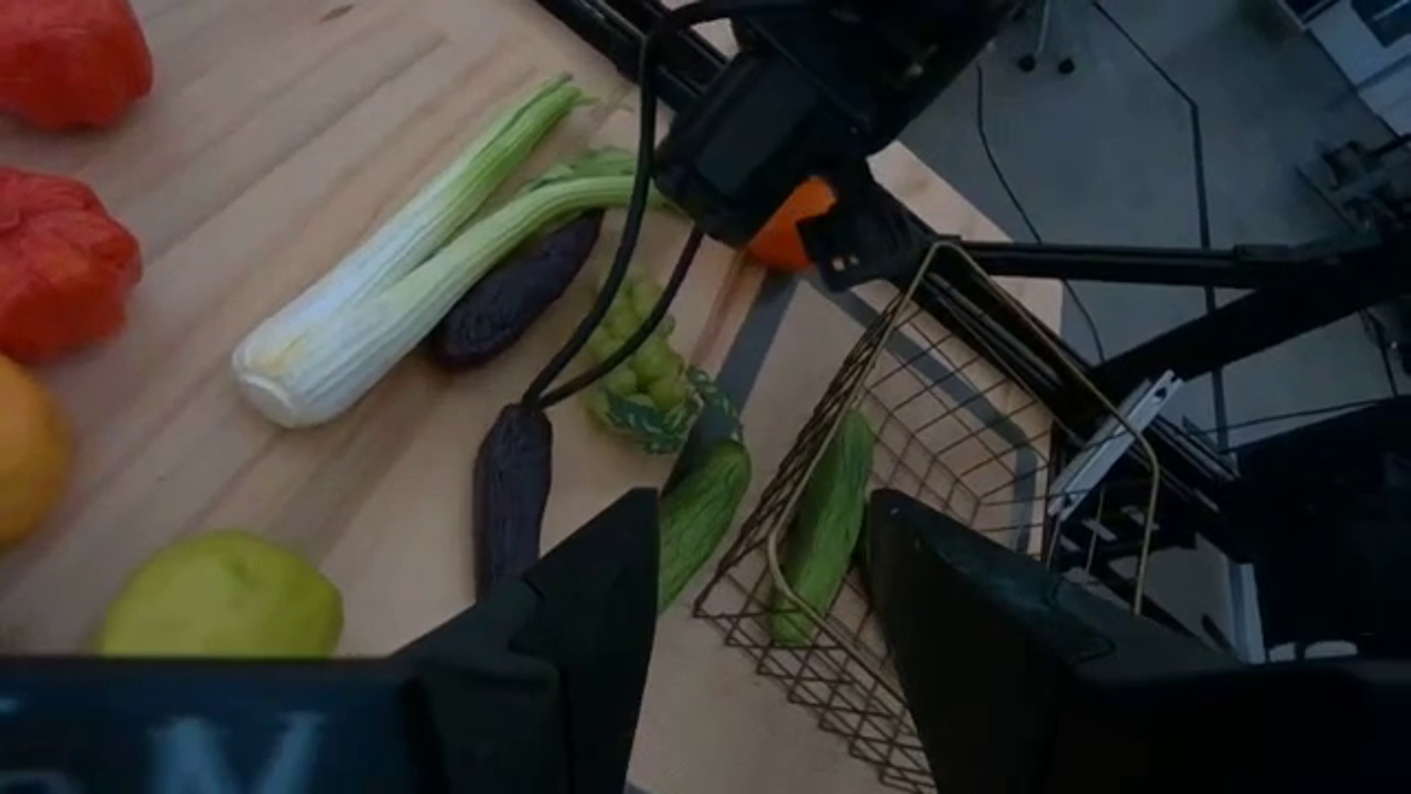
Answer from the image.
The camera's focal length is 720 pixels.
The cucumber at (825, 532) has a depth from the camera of 431 mm.
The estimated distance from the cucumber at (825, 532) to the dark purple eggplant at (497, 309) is 229 mm.
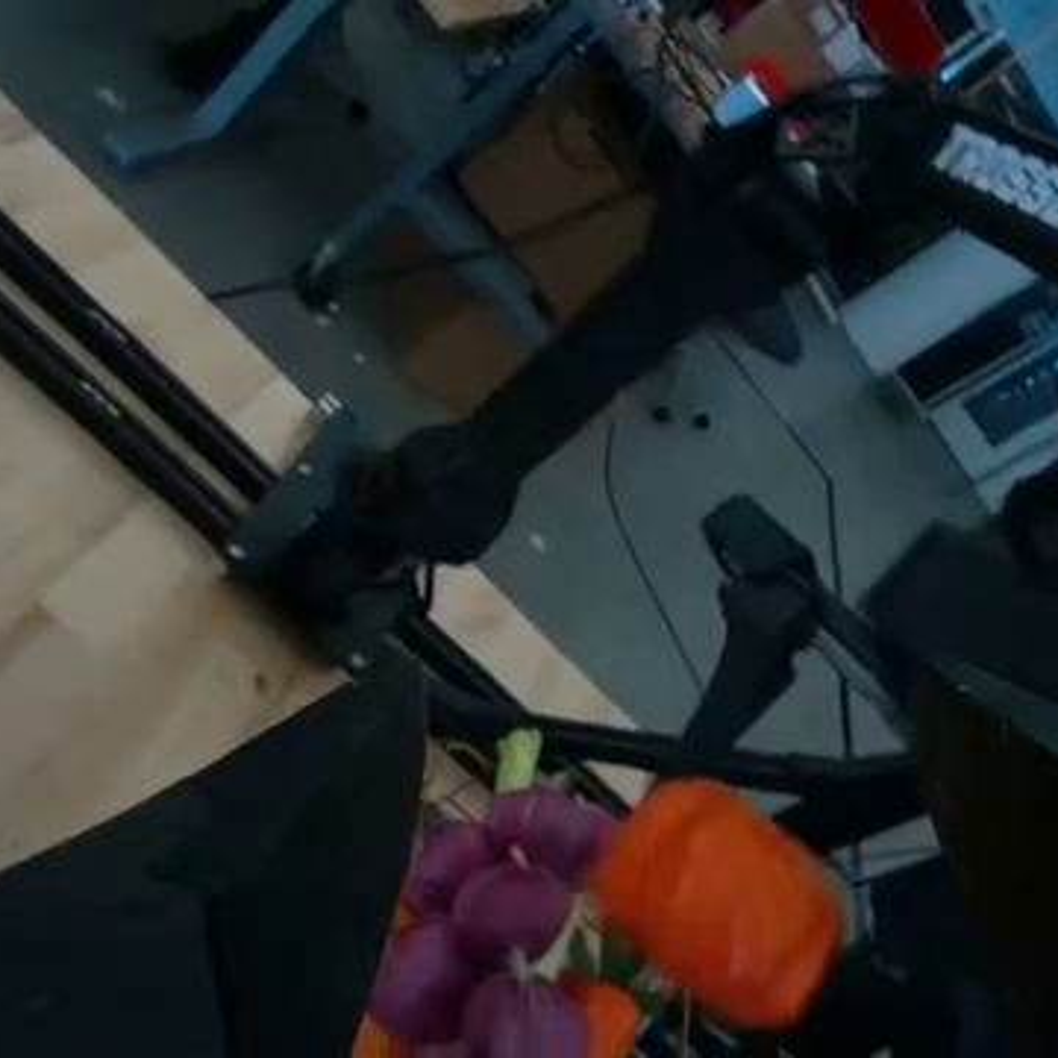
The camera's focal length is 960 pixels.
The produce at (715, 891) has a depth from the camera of 311 mm.
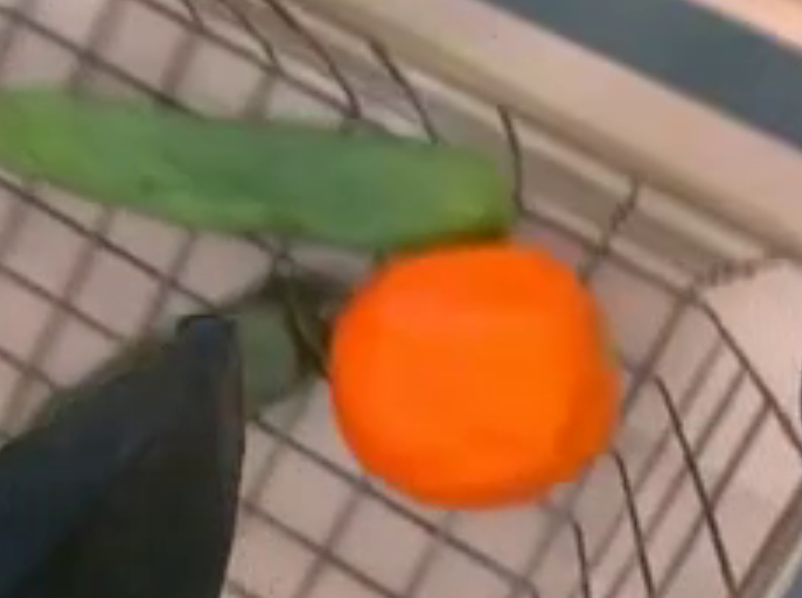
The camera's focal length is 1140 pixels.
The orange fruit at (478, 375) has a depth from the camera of 275 mm.
